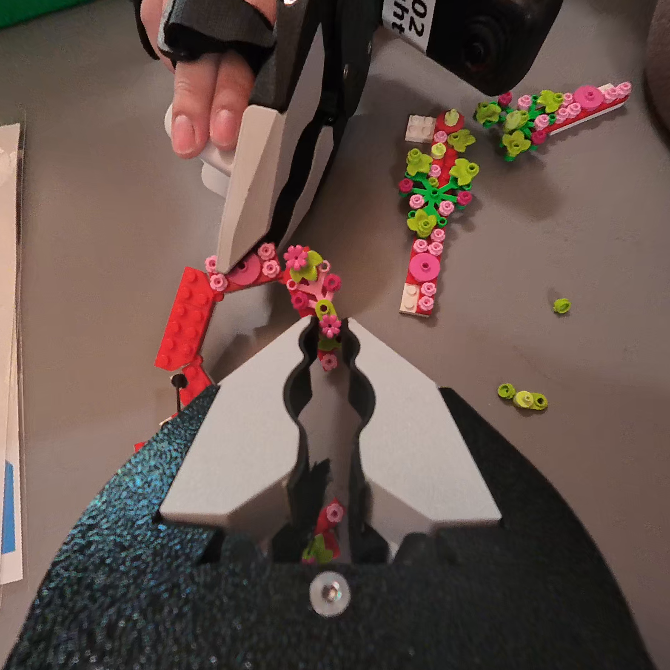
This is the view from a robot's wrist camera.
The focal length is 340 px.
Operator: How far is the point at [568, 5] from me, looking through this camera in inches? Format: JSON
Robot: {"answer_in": 9.9}
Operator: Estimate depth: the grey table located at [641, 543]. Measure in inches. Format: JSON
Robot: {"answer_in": 5.9}
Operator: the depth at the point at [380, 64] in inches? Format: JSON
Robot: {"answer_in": 9.6}
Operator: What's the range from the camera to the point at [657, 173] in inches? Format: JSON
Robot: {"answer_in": 8.2}
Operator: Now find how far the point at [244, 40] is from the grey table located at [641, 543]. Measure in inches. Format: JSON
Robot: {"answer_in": 10.4}
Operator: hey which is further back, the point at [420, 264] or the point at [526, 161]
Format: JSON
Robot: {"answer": "point at [526, 161]"}
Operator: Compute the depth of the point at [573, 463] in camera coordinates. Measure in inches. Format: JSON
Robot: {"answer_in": 6.4}
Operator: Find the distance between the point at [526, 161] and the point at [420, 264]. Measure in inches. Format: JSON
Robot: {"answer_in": 3.9}
